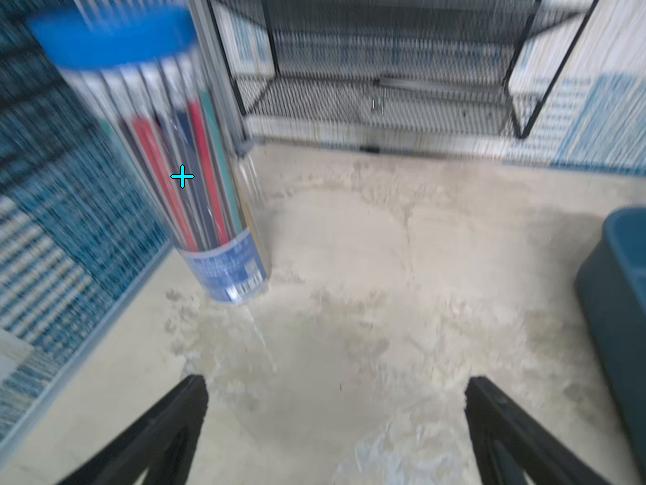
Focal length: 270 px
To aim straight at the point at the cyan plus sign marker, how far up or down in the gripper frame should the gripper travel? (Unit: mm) 46 mm up.
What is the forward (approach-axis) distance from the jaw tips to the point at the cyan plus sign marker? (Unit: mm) Approx. 93 mm.
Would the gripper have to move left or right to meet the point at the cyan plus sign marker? Left.
